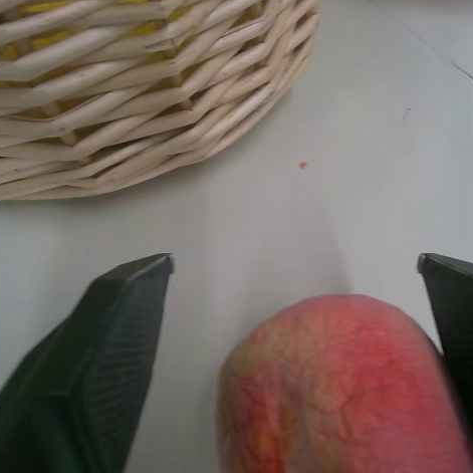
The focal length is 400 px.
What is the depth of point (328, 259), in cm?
14.6
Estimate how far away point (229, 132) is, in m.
0.146
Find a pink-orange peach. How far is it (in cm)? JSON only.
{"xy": [335, 388], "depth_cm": 6.9}
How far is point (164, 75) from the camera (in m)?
0.107
